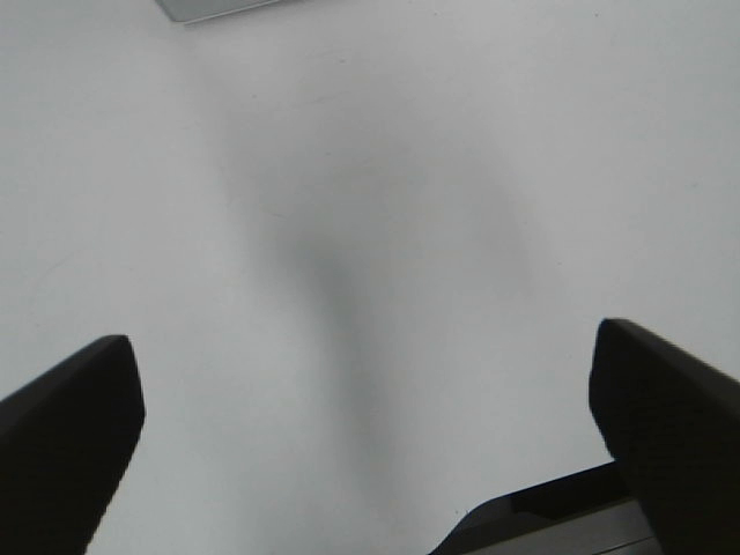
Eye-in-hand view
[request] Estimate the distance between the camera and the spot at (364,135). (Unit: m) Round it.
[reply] 0.34 metres
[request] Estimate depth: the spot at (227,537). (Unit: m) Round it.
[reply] 0.34 metres
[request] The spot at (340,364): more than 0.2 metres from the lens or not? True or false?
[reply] true
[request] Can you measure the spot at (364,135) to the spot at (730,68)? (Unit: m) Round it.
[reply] 0.23 metres
